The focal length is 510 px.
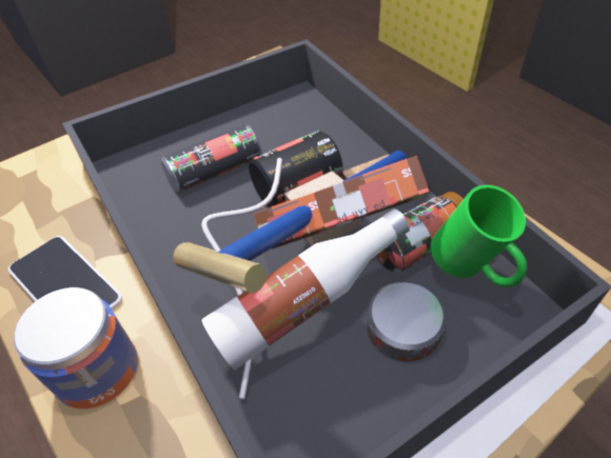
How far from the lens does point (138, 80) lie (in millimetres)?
2172

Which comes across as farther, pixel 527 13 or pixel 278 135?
pixel 527 13

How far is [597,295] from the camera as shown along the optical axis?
0.51 m

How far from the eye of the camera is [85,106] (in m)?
2.07

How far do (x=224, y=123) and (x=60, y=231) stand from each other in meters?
0.29

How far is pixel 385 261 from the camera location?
0.62 meters

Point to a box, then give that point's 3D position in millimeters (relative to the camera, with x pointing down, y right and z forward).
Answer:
(354, 198), at (-34, 55, 565)

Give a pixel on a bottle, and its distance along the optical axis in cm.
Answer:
(298, 291), 50.6 cm

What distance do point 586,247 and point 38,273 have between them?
1.45 meters

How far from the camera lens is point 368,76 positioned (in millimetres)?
2134

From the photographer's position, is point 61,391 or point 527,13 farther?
point 527,13

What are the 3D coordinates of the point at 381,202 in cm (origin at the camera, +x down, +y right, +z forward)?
(-2.9, 8.4, 55.8)

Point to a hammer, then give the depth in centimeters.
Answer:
(254,245), 51.9 centimeters

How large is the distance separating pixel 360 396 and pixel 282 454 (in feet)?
0.31

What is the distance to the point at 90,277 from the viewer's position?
0.64 m

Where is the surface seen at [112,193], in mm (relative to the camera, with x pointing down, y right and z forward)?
(-51, -271, 742)

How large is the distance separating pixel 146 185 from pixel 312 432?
1.390 feet

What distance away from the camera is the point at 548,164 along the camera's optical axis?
1744 mm

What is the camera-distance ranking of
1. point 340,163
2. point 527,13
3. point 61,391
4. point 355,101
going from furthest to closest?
1. point 527,13
2. point 355,101
3. point 340,163
4. point 61,391

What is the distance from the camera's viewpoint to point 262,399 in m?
0.54

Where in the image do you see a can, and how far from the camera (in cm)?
[295,165], 66.4 cm
